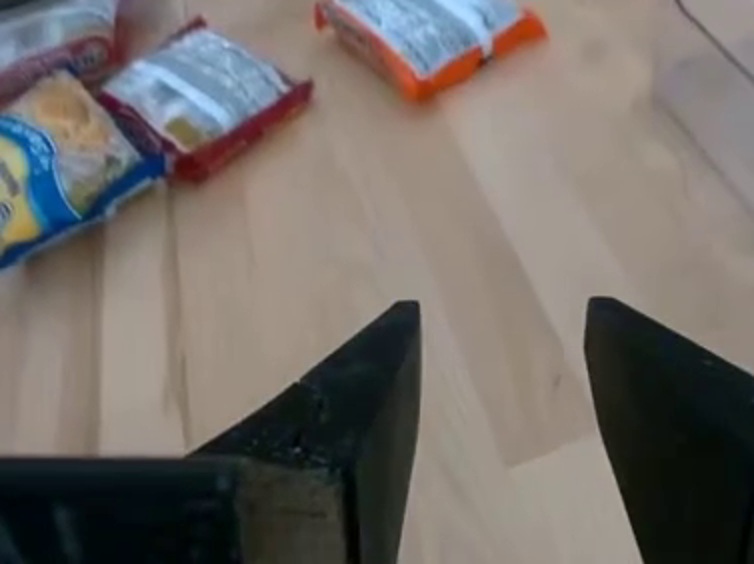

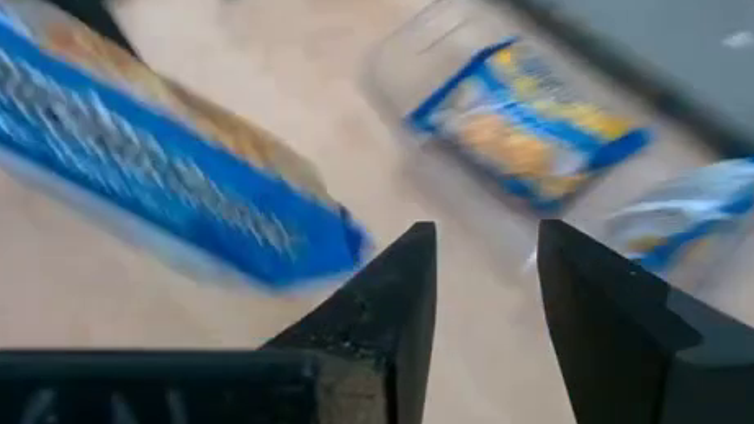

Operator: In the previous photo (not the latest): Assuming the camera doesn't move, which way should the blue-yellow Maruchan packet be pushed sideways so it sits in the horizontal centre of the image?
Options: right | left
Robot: right
